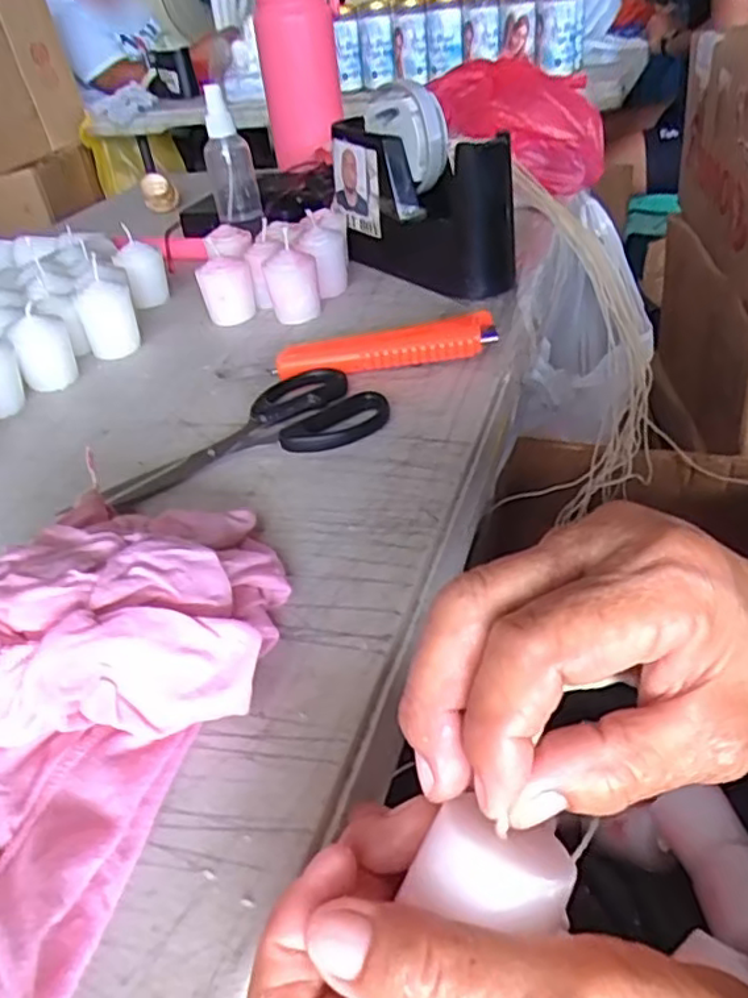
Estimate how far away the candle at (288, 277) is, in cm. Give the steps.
Edge pixels: (284, 227), (309, 322)
Physical span ≈ 7.1 cm
Span in the image = √((309 − 284)² + (322 − 227)²) = 98 px
Focal length ≈ 730 px
Distance = focal length × physical span / span in the image = 730 × 7.1 / 98 = 52.9 cm
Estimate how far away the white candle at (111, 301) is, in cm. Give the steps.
Edge pixels: (91, 253), (123, 359)
Physical span ≈ 7.9 cm
Span in the image = √((123 − 91)² + (359 − 253)²) = 111 px
Distance = focal length × physical span / span in the image = 730 × 7.9 / 111 = 52.0 cm
